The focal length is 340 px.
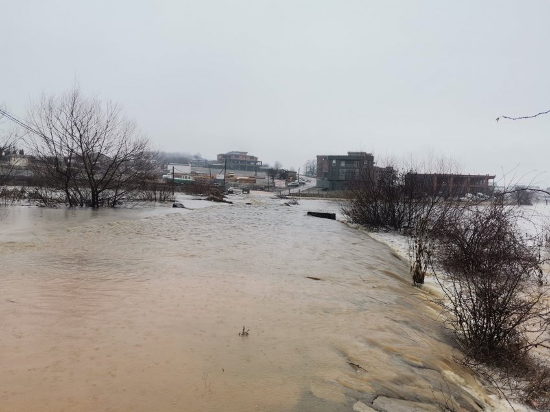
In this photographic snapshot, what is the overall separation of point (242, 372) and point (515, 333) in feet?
12.8

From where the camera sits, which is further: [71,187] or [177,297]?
[71,187]

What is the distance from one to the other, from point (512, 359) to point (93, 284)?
699 cm

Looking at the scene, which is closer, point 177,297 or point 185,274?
point 177,297

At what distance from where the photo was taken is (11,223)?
14.4m

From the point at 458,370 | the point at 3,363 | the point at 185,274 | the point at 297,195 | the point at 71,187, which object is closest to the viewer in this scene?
the point at 3,363

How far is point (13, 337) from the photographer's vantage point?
419 cm

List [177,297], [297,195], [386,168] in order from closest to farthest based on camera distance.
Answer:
[177,297] → [386,168] → [297,195]

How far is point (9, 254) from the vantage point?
8.67 metres

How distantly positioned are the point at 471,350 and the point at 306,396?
3.05m

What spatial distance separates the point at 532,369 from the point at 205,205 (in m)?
28.4

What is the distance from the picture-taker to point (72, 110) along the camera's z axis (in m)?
21.2

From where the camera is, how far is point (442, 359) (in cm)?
455

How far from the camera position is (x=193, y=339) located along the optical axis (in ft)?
14.7

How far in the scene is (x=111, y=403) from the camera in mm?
3074

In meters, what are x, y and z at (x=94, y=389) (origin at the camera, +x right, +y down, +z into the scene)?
(-1.72, 1.74, 3.27)

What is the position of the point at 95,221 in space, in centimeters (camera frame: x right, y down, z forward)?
(-870, 74, 1669)

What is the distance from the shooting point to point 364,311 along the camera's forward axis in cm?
602

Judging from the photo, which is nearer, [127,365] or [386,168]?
[127,365]

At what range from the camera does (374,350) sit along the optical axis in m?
4.48

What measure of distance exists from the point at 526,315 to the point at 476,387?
180cm

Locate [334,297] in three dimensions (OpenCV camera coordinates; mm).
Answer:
(1156, 1789, 6695)

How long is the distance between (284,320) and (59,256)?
6721mm
